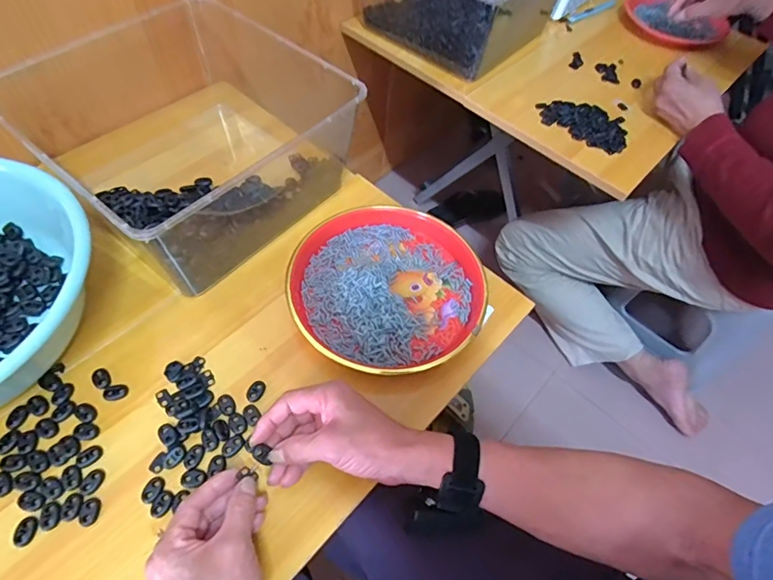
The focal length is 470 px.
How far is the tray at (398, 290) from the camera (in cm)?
54.7
